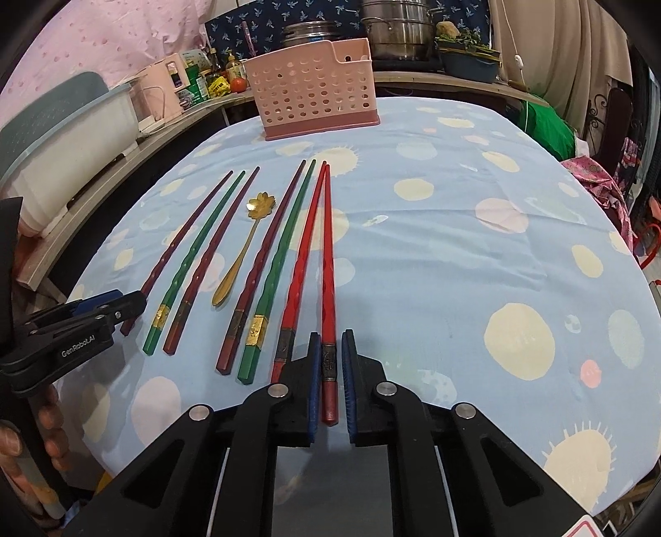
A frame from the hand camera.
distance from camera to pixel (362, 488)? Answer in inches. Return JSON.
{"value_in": 3.2}

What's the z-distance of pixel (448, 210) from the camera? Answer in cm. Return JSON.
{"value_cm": 18.1}

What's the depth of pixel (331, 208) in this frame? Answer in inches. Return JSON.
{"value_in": 8.0}

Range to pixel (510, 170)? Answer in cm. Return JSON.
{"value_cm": 21.0}

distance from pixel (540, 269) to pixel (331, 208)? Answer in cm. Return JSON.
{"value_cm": 16.8}

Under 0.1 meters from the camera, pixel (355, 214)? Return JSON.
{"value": false}

